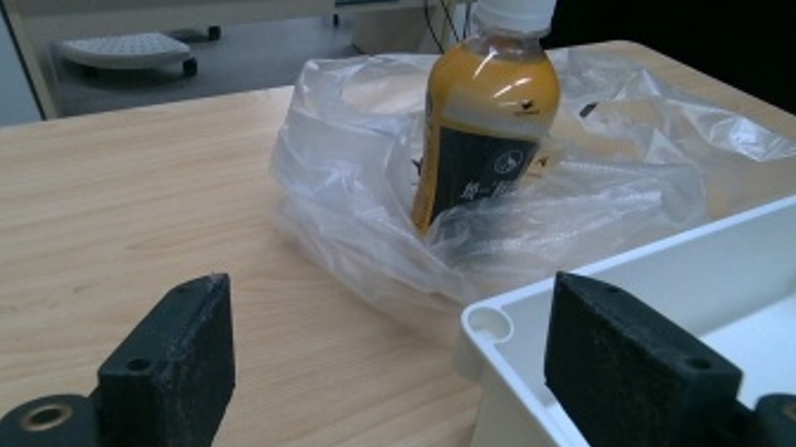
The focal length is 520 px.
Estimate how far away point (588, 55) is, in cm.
35.7
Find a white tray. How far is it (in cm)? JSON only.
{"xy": [742, 276], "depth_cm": 27.7}
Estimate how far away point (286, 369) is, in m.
0.26
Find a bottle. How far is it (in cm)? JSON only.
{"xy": [493, 96], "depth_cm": 21.2}
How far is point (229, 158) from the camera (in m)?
0.40
